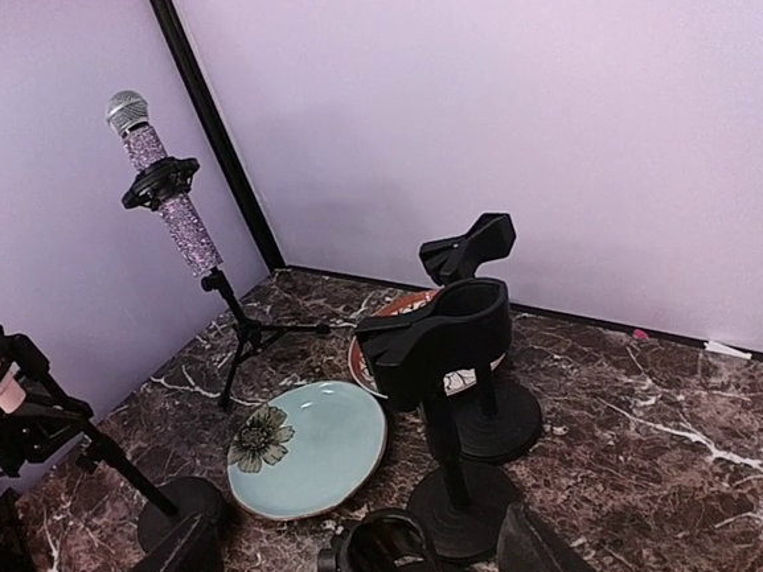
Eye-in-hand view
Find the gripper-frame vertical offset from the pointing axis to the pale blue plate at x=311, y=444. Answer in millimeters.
down by 278 millimeters
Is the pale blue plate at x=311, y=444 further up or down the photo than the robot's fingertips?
up
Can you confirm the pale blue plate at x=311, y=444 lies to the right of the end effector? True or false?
false
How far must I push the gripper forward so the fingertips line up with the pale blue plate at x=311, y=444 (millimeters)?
approx. 331 millimeters
